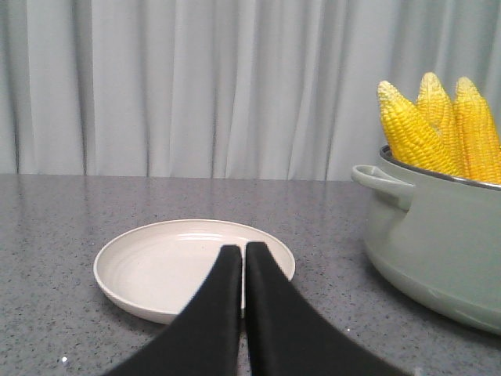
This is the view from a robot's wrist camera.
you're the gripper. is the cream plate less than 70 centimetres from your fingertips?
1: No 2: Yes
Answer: 2
